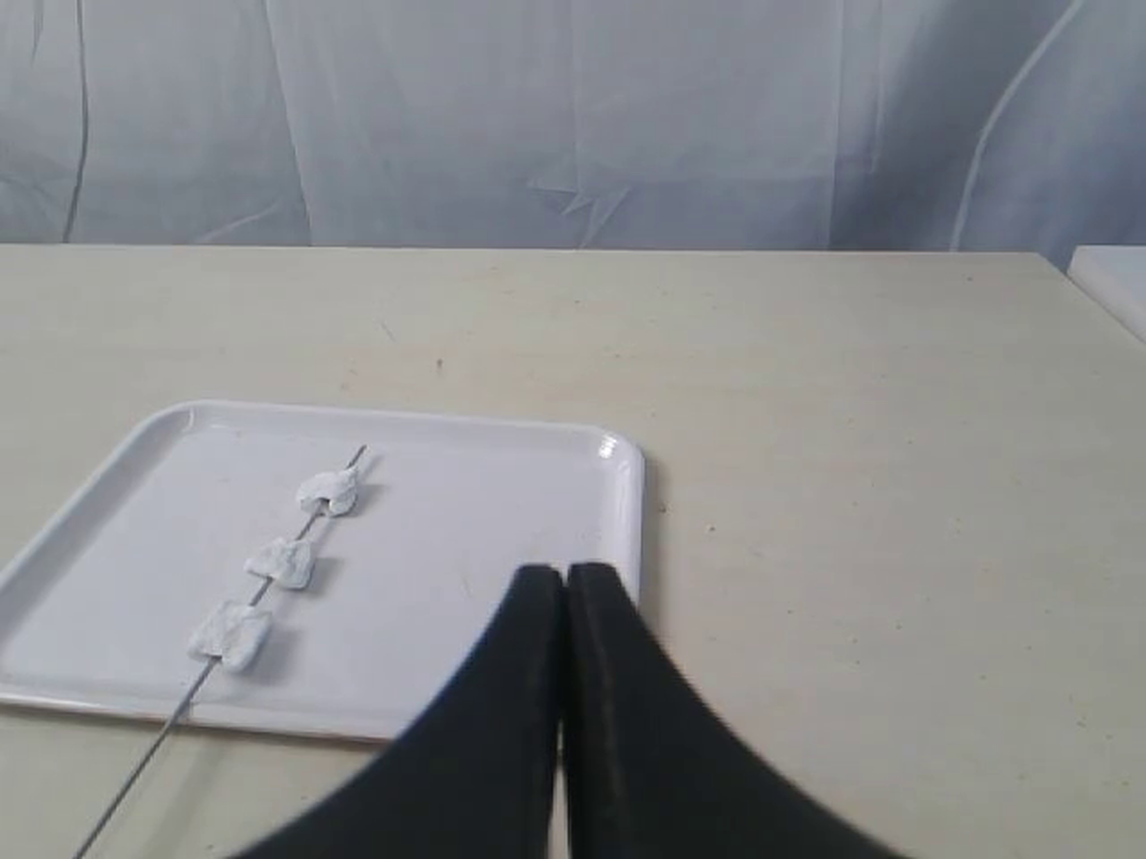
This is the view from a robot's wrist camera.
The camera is 0.27 metres above the work surface.
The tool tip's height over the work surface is 0.18 metres.
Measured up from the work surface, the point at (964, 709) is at 0.00 metres.
